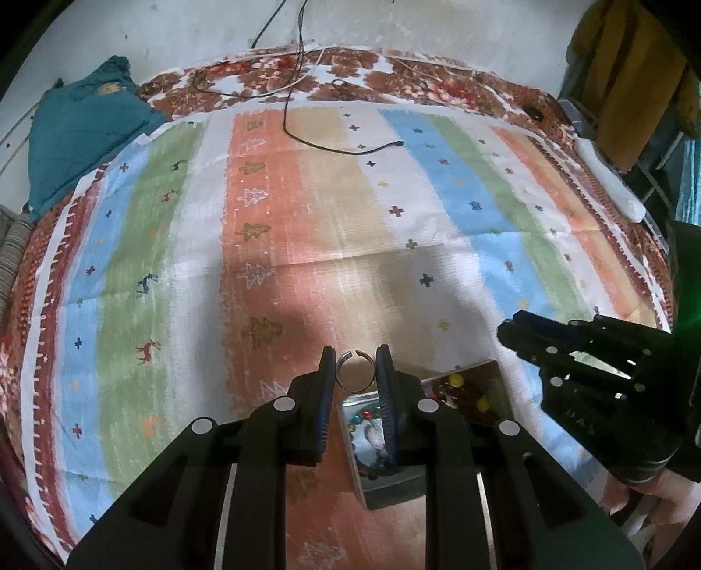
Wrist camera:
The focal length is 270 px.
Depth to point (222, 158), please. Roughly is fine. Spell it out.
thirty-seven centimetres
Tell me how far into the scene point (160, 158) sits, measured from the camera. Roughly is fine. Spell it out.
thirty-six centimetres
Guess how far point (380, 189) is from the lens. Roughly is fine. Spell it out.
thirty-eight centimetres
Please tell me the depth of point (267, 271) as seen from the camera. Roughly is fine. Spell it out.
twenty-nine centimetres
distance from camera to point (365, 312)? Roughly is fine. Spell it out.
twenty-nine centimetres
